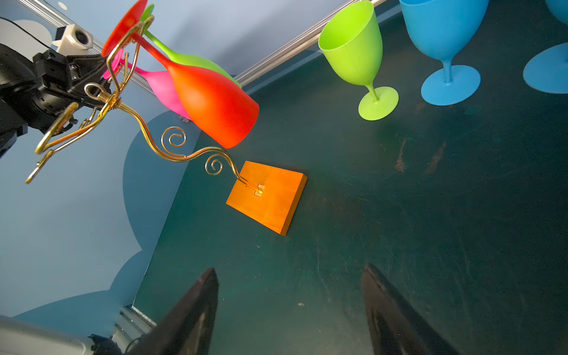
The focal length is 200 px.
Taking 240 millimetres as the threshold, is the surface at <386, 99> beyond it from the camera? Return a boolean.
true
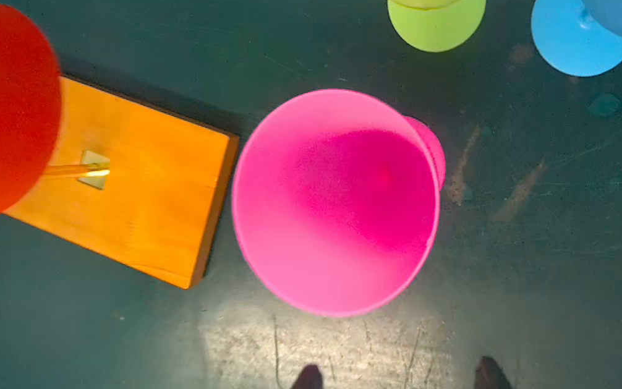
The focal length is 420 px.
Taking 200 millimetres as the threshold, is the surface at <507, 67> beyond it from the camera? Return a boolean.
true
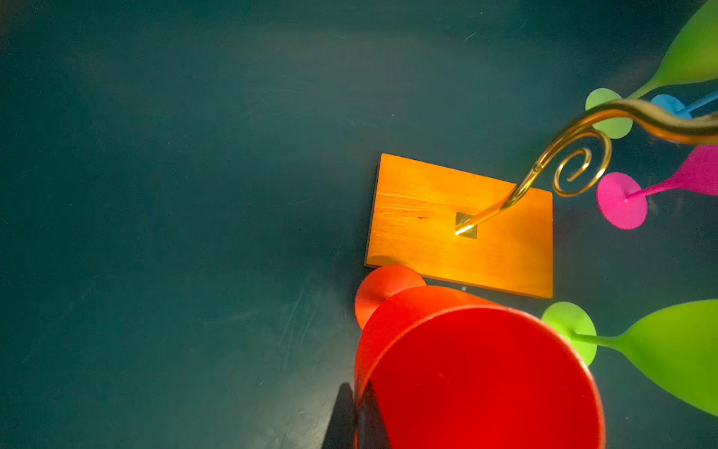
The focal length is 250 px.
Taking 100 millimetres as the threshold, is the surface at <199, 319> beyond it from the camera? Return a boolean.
true
